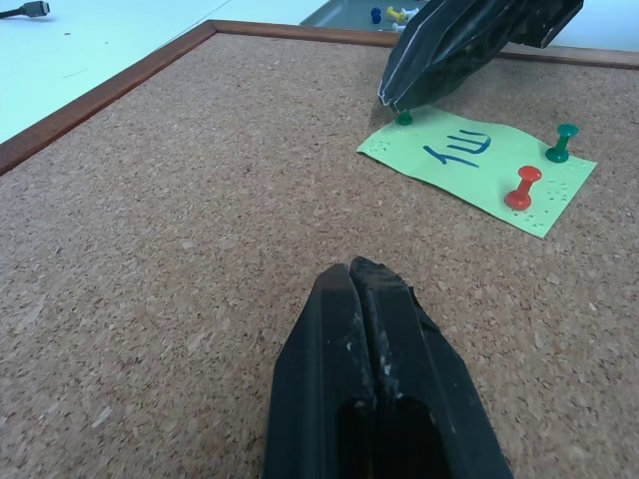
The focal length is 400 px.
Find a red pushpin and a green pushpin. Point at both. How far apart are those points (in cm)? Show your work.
Red pushpin: pixel (521, 186), depth: about 12.7 cm
Green pushpin: pixel (562, 144), depth: about 14.3 cm
Difference in the image plane: about 3.0 cm
Depth difference = 14.3 - 12.7 = 1.6 cm
Total distance = sqrt(difference in the image plane^2 + depth difference^2) = sqrt(3.0^2 + 1.6^2) = 3.4 cm
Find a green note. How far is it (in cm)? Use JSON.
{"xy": [478, 168], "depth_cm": 14.4}
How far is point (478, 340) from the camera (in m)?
0.10
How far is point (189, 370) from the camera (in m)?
0.10
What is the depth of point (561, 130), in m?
0.14
